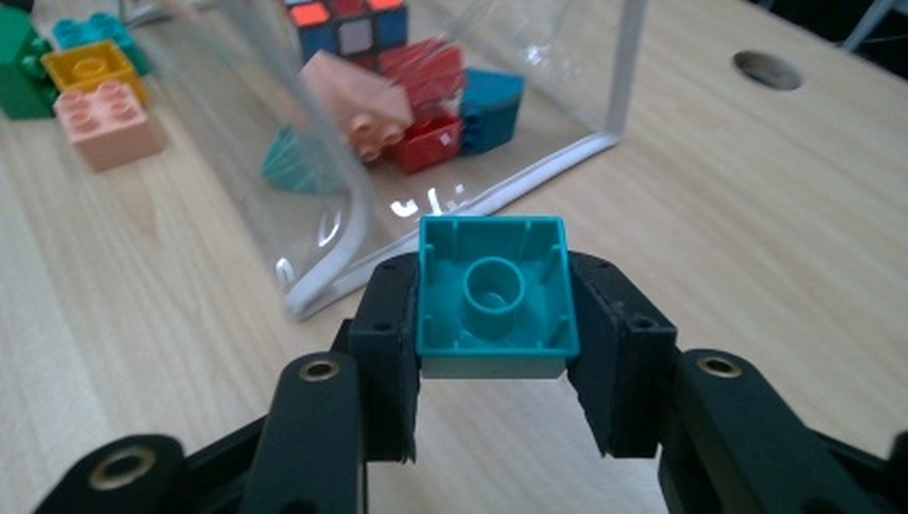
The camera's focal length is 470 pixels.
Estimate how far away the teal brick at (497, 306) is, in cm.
9.6
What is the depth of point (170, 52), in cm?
27.6
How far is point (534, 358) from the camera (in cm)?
8.7
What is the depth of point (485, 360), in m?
0.088
